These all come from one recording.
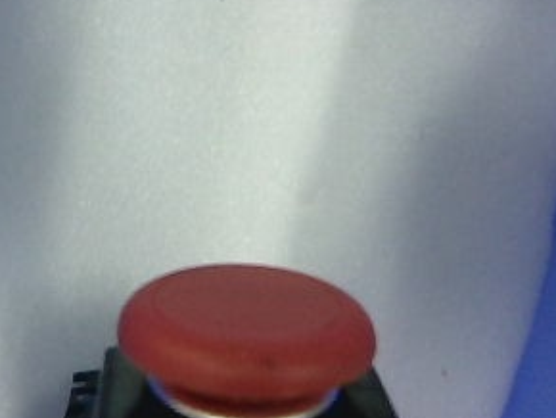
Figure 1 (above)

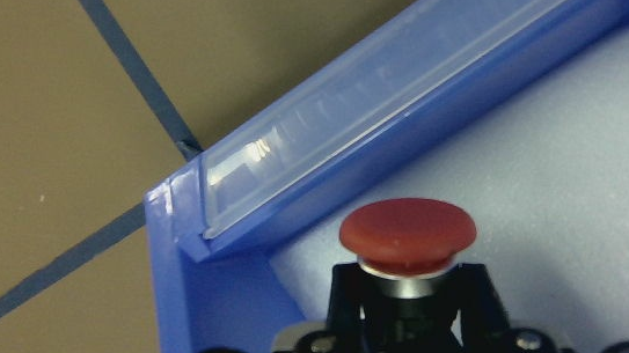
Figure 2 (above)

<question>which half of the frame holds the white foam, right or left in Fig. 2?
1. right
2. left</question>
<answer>1</answer>
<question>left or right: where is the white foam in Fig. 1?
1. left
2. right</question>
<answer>1</answer>
